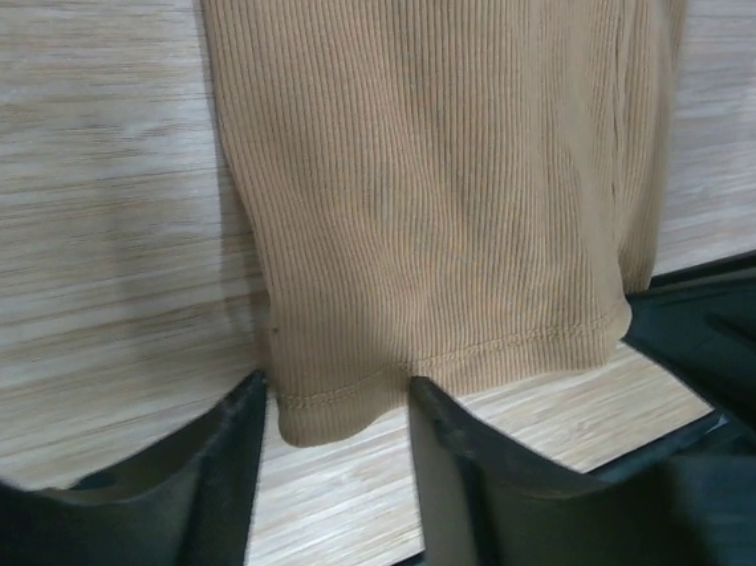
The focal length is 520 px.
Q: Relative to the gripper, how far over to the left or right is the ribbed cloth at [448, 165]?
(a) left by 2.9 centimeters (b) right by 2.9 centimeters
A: b
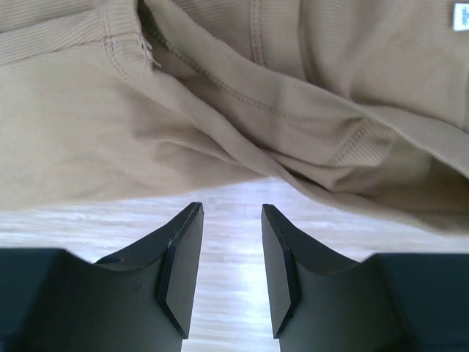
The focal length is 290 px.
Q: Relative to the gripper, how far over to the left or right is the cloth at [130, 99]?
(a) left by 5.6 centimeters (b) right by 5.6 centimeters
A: a
